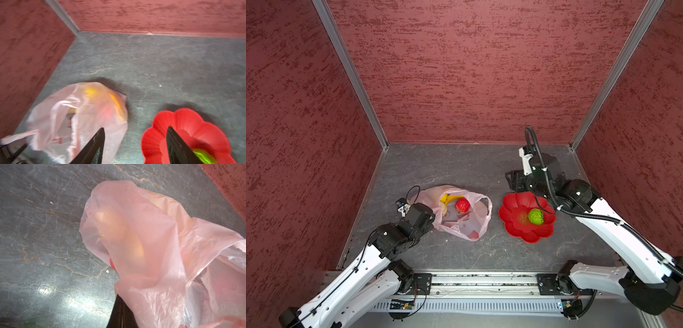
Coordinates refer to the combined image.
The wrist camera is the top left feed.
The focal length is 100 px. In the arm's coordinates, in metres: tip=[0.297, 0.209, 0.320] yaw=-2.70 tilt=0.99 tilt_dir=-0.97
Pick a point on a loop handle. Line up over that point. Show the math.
Loop handle: at (19, 135)
Where the gripper would land: (152, 134)
Offset right in the image ~ -0.316 m
Offset up in the image ~ 0.001 m
Image right, in the arm's axes = (cos(yaw), sin(yaw)) = (cos(-2.70), sin(-2.70)) = (-0.904, -0.427)
Image up, in the arm's axes = (-sin(yaw), cos(yaw)) = (0.427, -0.904)
Move = offset right * image right + offset up * image up = -0.316 * (-0.904, -0.427) + 0.001 * (0.427, -0.904) = (0.286, 0.134) m
Target = tip + move = (0.297, 0.209) + (0.286, 0.134) = (0.583, 0.343) m
Length of the move = sqrt(0.286**2 + 0.134**2) = 0.316 m
Lined up already (within 0.02 m)? 0.316 >= 0.02, so no
